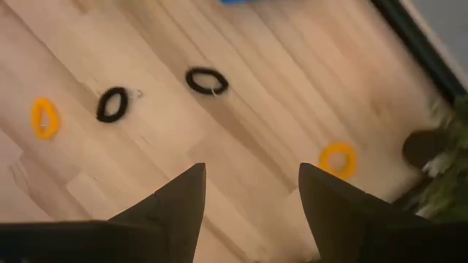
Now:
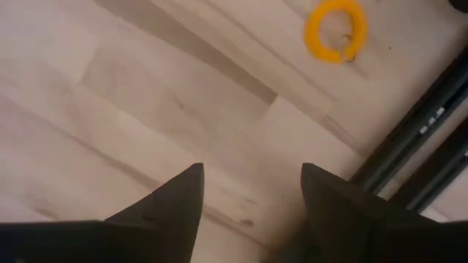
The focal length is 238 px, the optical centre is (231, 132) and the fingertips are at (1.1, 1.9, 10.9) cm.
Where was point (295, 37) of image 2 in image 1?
[314, 160]
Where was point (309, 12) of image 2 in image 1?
[324, 149]
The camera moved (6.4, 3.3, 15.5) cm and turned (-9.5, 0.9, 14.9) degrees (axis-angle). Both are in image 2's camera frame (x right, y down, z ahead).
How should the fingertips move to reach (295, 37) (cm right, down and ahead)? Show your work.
Match in image 1: (314, 160)
Lens distortion: small
Without the rotation = (314, 160) rotated by (9.5, -0.9, -14.9) degrees = (309, 99)
Shift in y = 99 - 37 = 62 px
Pixels from centre = 99 - 132 = -33 px
Depth = (focal length * move down - pixels from centre * move ahead) / shift = (238 * 3.3 - (-33) * 15.5) / 62 = (785.4 - (-511.5)) / 62 = 1296.9 / 62 = 20.9 cm
Right of the camera = (x - centre x) * depth / focal length = (295 - 231) * 20.9 / 238 = 5.6 cm
Down from the camera = (y - centre y) * depth / focal length = (37 - 132) * 20.9 / 238 = -8.3 cm
Offset = (right, down, depth) - fingertips = (5.6, -8.3, 20.9) - (1.1, 1.9, 10.9) = (4.5, -10.2, 10.0) cm
Between the fingers? no
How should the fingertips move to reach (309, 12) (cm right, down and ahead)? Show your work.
Match in image 1: (324, 149)
Lens distortion: small
Without the rotation = (324, 149) rotated by (9.5, -0.9, -14.9) degrees = (317, 86)
Shift in y = 86 - 12 = 74 px
Pixels from centre = 86 - 132 = -46 px
Depth = (focal length * move down - pixels from centre * move ahead) / shift = (238 * 3.3 - (-46) * 15.5) / 74 = (785.4 - (-713)) / 74 = 1498.4 / 74 = 20.2 cm
Right of the camera: about 6.7 cm
Down from the camera: about -10.3 cm
Offset = (right, down, depth) - fingertips = (6.7, -10.3, 20.2) - (1.1, 1.9, 10.9) = (5.6, -12.2, 9.3) cm
Between the fingers? no
